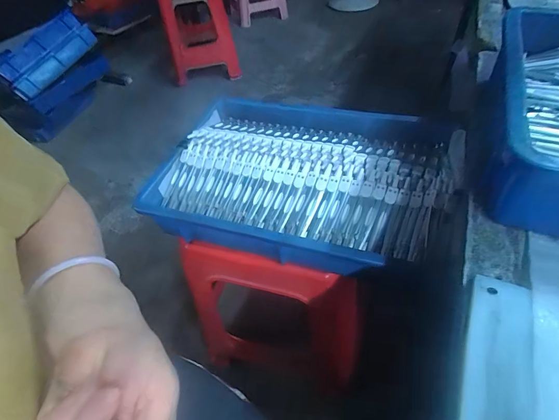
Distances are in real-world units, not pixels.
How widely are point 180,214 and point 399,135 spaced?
377 millimetres

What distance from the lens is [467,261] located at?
0.829 feet

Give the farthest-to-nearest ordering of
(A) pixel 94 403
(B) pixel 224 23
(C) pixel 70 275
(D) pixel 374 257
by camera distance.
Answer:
(B) pixel 224 23
(D) pixel 374 257
(C) pixel 70 275
(A) pixel 94 403

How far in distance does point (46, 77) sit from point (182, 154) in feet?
3.926

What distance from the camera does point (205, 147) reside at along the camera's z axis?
52.4cm

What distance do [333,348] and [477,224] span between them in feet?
1.804

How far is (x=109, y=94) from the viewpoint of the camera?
66.96 inches

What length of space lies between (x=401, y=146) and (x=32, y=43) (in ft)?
4.739

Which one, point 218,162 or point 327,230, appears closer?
point 327,230

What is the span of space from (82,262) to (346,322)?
596mm

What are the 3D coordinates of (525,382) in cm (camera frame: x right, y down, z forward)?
(13.7, 9.6, 18.2)

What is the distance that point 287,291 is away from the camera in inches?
19.48

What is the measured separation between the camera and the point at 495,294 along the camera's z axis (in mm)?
223

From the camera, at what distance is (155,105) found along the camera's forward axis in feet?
5.848

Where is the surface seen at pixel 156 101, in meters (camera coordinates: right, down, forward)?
(-0.677, -0.600, 1.799)

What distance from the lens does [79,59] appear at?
139.4 centimetres

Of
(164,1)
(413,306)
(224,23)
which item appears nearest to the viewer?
(413,306)

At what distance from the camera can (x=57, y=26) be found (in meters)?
1.302

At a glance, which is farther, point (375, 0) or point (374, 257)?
point (375, 0)

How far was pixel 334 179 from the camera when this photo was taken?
1.477 feet

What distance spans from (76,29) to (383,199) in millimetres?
1525

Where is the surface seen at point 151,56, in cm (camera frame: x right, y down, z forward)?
(-69.8, -84.0, 178.7)

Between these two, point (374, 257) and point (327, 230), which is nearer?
point (374, 257)
